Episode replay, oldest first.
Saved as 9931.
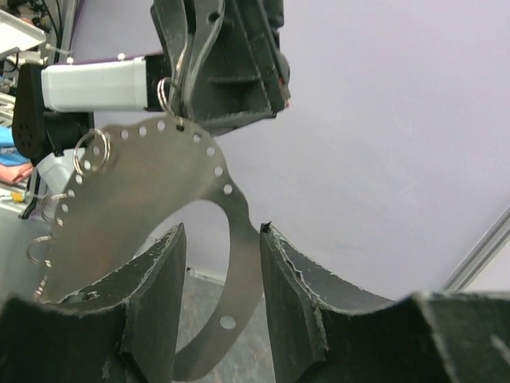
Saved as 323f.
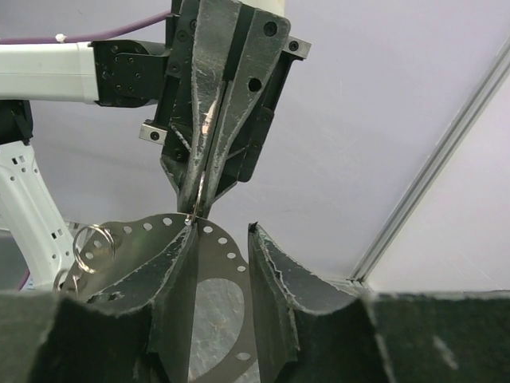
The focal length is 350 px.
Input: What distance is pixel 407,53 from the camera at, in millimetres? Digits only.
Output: 741
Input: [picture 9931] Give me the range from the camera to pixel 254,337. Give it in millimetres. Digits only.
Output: 670
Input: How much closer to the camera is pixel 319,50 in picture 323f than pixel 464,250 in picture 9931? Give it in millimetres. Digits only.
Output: 183
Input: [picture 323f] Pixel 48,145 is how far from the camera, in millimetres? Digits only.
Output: 646
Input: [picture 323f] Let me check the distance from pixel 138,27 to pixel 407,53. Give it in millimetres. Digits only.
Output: 542
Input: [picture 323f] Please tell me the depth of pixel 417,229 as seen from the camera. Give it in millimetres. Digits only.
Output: 919
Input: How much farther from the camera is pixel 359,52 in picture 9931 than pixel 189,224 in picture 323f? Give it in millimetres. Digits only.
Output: 522
